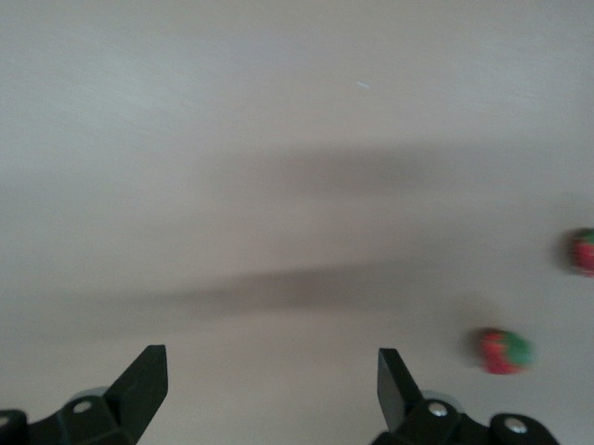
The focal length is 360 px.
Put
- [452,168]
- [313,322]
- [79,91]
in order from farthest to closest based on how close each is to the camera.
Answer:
1. [313,322]
2. [452,168]
3. [79,91]

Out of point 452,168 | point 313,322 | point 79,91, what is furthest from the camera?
point 313,322

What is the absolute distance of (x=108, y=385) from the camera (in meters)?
0.270

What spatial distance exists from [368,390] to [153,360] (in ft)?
0.665

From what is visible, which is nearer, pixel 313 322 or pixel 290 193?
pixel 290 193

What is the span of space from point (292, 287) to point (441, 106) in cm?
15.8

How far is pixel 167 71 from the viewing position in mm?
217

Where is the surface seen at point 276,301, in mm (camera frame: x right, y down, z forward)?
(-17, 56, 260)

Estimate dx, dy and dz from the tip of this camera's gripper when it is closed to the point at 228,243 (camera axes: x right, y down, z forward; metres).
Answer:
(-0.038, -0.046, 0.083)

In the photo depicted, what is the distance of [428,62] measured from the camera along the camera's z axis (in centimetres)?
22.4

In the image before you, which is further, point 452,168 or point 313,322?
point 313,322

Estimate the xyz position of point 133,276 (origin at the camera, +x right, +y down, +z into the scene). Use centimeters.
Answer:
(-11.6, 3.7, 24.9)

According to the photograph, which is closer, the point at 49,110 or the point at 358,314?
the point at 49,110

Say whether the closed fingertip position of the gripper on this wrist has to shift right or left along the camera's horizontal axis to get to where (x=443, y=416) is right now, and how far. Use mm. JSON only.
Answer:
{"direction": "right", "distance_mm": 51}

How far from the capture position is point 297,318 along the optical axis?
0.265 m

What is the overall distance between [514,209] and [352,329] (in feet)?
0.478

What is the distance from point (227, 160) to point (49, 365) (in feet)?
0.665

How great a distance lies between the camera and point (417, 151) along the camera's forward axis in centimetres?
23.8

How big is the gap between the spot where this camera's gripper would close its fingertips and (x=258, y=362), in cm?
12.0

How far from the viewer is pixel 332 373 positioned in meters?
0.279

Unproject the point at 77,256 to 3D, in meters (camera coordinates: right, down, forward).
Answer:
(-0.151, 0.022, 0.243)

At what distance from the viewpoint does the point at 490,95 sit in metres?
0.232

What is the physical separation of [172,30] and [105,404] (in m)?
0.199

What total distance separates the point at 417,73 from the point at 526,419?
0.197m

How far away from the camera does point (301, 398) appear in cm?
28.3

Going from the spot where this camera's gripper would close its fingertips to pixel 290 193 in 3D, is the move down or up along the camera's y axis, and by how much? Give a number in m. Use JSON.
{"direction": "up", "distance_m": 0.080}

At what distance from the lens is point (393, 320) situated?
0.887 feet
